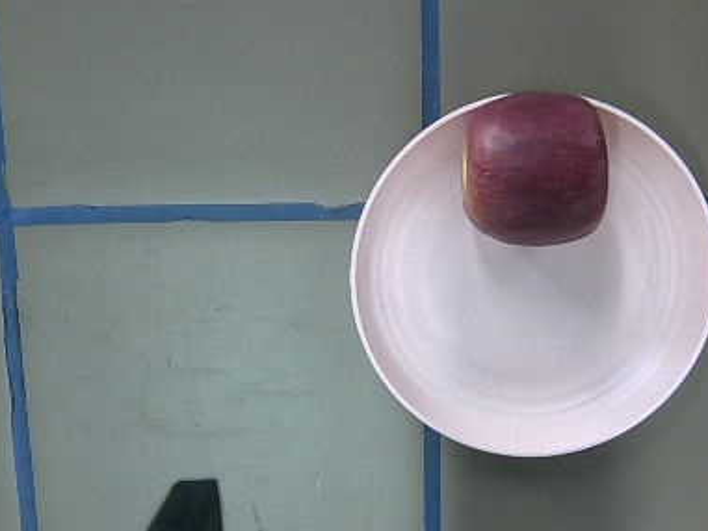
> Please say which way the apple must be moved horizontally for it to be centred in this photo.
left
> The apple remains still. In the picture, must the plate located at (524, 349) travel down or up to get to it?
up
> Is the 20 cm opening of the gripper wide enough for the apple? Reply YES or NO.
YES
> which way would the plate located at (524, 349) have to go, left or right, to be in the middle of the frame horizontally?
left
